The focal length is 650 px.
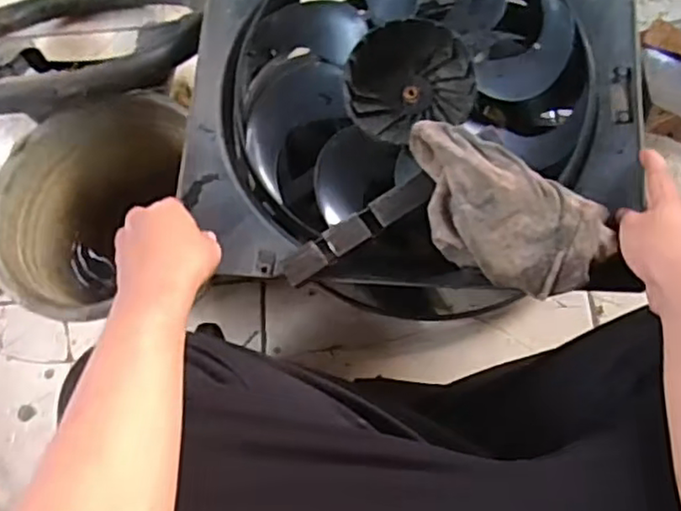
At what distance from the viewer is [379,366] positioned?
2.530ft

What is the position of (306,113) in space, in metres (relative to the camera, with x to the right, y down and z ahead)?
(-0.034, -0.149, 0.699)

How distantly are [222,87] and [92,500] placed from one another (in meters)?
0.442

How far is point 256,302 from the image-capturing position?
0.817 metres

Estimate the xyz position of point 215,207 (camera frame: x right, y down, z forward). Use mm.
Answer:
(-122, -48, 665)

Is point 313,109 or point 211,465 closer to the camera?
point 211,465

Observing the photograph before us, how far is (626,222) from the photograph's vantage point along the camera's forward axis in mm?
556

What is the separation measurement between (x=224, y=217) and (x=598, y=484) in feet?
1.369

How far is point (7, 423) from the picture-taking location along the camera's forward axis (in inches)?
31.23

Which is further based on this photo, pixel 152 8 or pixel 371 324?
pixel 152 8

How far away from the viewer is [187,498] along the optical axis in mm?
513

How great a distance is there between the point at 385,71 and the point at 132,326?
0.389m

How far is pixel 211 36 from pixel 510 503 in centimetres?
53.3

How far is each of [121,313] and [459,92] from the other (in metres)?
0.413

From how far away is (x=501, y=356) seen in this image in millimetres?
764

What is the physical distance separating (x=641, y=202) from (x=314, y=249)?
31.4 cm

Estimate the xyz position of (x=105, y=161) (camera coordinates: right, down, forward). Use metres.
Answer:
(-0.267, -0.107, 0.785)

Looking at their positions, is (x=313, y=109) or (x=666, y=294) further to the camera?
(x=313, y=109)

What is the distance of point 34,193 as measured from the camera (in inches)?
28.66

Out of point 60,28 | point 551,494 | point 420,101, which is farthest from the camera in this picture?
point 60,28

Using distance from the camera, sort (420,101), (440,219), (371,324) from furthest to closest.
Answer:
(371,324)
(420,101)
(440,219)

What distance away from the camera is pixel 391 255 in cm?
75.4

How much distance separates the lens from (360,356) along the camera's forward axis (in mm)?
774
